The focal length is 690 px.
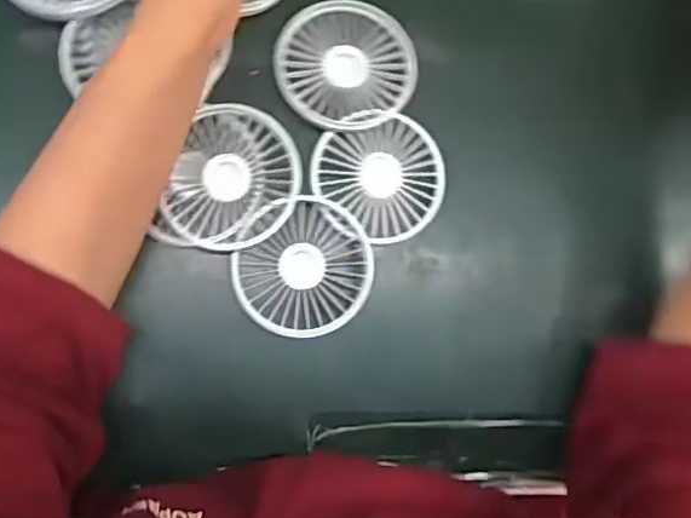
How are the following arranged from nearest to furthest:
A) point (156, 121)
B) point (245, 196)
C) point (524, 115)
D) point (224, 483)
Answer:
point (156, 121)
point (224, 483)
point (245, 196)
point (524, 115)

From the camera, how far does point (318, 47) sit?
45.1cm

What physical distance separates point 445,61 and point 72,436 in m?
0.324

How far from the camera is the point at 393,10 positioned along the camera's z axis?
0.464 m

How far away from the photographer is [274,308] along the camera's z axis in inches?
17.37

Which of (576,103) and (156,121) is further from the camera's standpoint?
(576,103)

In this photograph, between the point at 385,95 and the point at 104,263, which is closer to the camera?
the point at 104,263

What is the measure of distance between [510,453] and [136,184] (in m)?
0.299

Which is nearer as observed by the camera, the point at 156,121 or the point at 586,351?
the point at 156,121

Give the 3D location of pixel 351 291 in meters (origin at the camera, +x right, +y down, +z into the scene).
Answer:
(0.004, 0.021, 0.452)

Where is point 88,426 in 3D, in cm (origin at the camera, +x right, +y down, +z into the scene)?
(-13.5, 8.8, 35.4)

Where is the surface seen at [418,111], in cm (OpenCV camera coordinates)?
(4.8, -9.7, 46.2)

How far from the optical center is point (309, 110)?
44.2 centimetres

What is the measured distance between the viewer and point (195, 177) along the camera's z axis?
42.8 centimetres

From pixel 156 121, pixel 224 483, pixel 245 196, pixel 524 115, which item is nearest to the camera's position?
pixel 156 121

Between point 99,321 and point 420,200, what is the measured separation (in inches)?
8.59

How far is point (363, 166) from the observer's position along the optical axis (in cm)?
44.9

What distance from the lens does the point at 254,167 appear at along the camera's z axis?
0.432m

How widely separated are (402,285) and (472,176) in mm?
89

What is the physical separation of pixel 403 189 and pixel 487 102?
8.3cm

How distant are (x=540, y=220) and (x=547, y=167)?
0.119 ft

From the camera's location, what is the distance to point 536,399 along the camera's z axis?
0.470 m

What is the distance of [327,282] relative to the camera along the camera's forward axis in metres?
0.448
